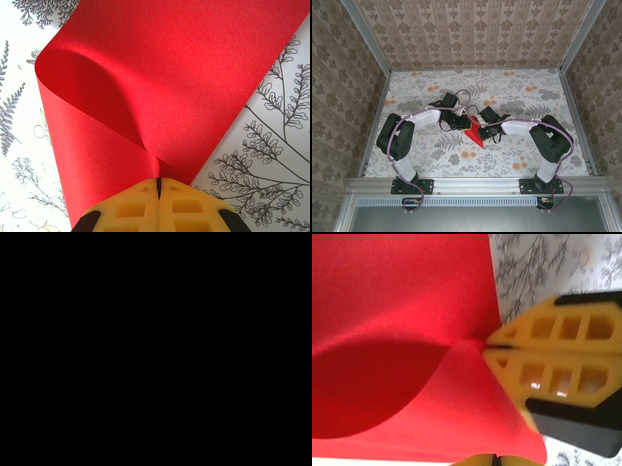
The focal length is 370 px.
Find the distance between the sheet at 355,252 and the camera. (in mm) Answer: 117
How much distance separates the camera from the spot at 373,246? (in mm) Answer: 120
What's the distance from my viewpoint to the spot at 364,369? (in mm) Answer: 127
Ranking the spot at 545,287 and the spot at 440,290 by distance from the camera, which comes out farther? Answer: spot at 545,287
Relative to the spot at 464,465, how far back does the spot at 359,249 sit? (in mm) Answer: 34
